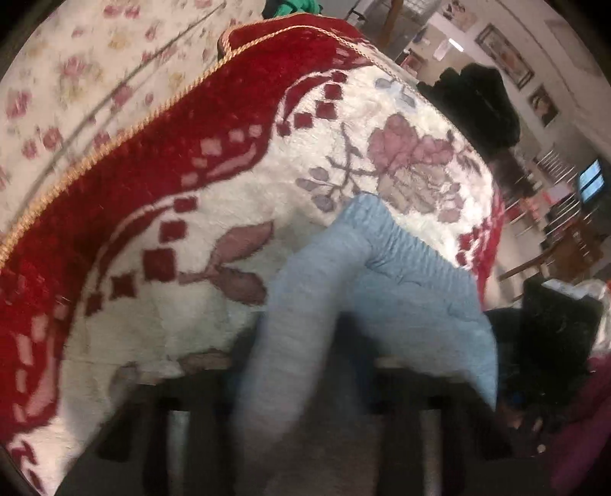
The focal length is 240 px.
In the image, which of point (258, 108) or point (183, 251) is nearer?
point (183, 251)

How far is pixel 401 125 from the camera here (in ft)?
0.848

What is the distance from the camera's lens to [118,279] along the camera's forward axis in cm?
12.4

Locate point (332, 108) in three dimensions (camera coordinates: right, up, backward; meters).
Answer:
(0.036, 0.185, -0.251)

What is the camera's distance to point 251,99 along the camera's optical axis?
23.7cm

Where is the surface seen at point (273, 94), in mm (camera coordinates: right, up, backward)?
(-38, 202, -240)

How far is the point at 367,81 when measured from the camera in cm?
24.9

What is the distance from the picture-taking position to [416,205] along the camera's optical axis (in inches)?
10.97

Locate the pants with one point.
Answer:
[382,305]

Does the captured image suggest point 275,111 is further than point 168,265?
Yes

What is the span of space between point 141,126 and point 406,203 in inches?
12.79

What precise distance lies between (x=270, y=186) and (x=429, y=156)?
220 millimetres

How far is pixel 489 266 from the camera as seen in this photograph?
11.90 inches

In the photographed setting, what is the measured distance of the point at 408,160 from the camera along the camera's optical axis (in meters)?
0.267

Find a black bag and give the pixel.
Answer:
(481,103)

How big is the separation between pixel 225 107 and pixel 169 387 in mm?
283

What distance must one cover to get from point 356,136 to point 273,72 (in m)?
0.139

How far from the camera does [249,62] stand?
0.732 ft

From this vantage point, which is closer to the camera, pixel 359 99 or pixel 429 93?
pixel 359 99
